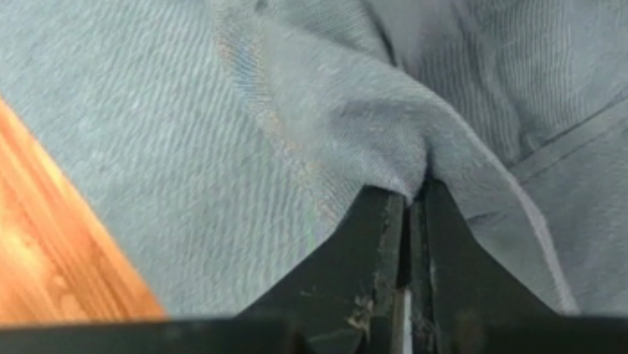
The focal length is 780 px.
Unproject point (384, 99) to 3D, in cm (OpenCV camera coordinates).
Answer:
(1.4, -1.5, 14.5)

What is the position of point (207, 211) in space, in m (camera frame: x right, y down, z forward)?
(-0.028, 0.009, 0.221)

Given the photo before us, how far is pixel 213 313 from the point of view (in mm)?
231

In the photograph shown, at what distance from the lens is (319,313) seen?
86 millimetres

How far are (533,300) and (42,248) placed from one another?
173 mm

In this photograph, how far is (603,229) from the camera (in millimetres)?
210

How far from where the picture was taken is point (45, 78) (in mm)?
212

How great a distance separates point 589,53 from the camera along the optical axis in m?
0.20

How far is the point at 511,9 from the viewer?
0.20 meters

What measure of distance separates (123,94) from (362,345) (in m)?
0.15

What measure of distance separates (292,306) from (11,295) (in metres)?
0.17

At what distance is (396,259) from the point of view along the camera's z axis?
0.10 meters

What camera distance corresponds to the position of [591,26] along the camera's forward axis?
0.649 ft

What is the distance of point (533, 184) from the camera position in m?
0.21

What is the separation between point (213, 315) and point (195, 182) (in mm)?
40

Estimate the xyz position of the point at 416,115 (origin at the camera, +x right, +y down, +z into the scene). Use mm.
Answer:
(20, -12, 146)
